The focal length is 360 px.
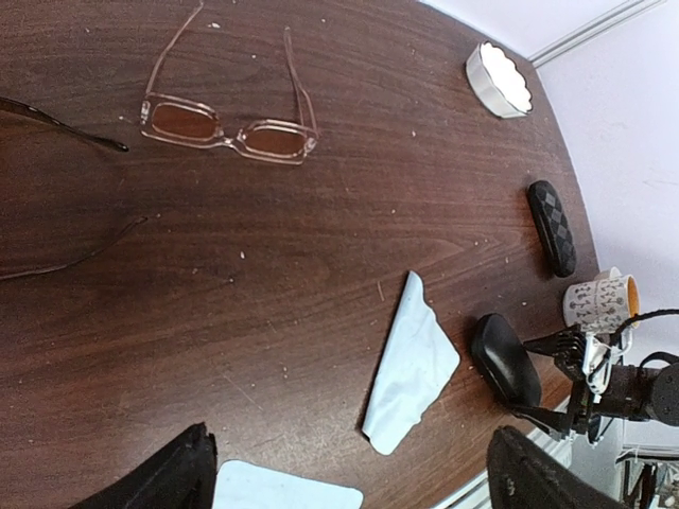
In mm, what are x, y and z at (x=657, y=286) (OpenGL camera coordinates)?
(679, -48, -585)

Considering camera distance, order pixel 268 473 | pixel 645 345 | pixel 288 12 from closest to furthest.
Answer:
pixel 268 473, pixel 288 12, pixel 645 345

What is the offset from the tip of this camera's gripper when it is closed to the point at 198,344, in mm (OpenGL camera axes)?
(-108, -3, -143)

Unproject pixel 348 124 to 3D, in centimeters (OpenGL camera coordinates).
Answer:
(0.0, 14.4, -34.6)

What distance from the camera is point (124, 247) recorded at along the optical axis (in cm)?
21.9

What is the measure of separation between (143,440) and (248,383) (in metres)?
0.091

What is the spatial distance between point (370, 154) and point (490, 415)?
1.082 feet

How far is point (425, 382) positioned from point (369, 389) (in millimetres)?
66

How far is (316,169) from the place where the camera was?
31.6 centimetres

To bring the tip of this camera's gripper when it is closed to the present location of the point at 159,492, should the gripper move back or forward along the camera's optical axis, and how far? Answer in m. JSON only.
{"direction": "back", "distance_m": 0.032}

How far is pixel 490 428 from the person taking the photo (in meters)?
0.378

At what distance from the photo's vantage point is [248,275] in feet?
0.873

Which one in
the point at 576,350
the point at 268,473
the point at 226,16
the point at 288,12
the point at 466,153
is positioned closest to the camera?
the point at 268,473

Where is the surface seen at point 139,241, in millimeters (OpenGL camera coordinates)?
(-150, 17, -226)

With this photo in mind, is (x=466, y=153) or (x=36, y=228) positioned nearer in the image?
(x=36, y=228)

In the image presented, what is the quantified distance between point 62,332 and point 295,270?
7.34 inches

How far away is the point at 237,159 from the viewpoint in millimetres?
277

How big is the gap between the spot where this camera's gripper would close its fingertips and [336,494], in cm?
22.4

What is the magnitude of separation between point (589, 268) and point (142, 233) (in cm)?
74.9

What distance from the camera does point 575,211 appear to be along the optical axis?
62.6 centimetres

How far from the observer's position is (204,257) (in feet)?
0.821

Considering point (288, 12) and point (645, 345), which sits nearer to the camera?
point (288, 12)

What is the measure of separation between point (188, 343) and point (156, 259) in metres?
0.064

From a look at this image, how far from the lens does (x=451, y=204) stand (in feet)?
1.330

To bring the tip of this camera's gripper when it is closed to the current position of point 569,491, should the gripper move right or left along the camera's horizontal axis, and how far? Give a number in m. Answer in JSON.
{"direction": "right", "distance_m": 0.045}

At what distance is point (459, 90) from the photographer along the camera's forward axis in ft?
1.563
